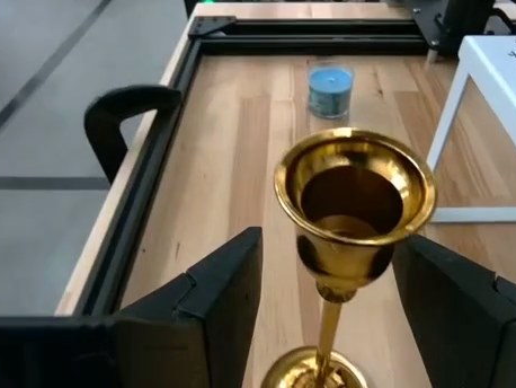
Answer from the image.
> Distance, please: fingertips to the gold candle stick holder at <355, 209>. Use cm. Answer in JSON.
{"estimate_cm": 2.0}
